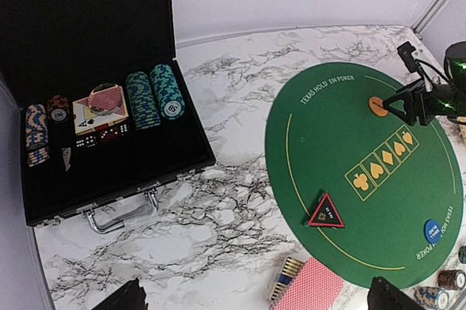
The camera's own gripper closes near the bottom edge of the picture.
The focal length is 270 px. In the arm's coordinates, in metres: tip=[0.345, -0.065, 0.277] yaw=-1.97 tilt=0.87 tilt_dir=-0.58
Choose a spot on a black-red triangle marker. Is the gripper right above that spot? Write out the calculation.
Black-red triangle marker: at (326, 217)
Going straight down, the gripper lands at: (214, 279)
Gap right in the image ≈ 0.166 m
Gap up in the image ≈ 0.090 m
Image right, in the arm's axes = (cos(yaw), sin(yaw)) = (cos(-1.97), sin(-1.97)) = (-0.389, -0.921)
Image up, in the arm's axes = (-sin(yaw), cos(yaw)) = (0.921, -0.389)
Move = gap right × image right + gap up × image up = 0.166 × (-0.389, -0.921) + 0.090 × (0.921, -0.389) = (0.018, -0.188) m
Target = tip + move = (0.345, -0.065) + (0.018, -0.188) = (0.363, -0.253) m
Distance to move = √(0.018² + (-0.188)²) = 0.189 m
Lined up (within 0.02 m)? 0.189 ≥ 0.02, so no
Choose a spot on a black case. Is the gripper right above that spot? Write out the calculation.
Black case: at (78, 27)
Going straight down, the gripper lands at: (214, 279)
Gap right in the image ≈ -0.232 m
Gap up in the image ≈ 0.316 m
Image right, in the arm's axes = (cos(yaw), sin(yaw)) = (cos(-1.97), sin(-1.97)) = (-0.389, -0.921)
Image up, in the arm's axes = (-sin(yaw), cos(yaw)) = (0.921, -0.389)
Move = gap right × image right + gap up × image up = -0.232 × (-0.389, -0.921) + 0.316 × (0.921, -0.389) = (0.381, 0.091) m
Target = tip + move = (0.345, -0.065) + (0.381, 0.091) = (0.726, 0.026) m
Distance to move = √(0.381² + 0.091²) = 0.392 m
Lined up (within 0.02 m)? 0.392 ≥ 0.02, so no
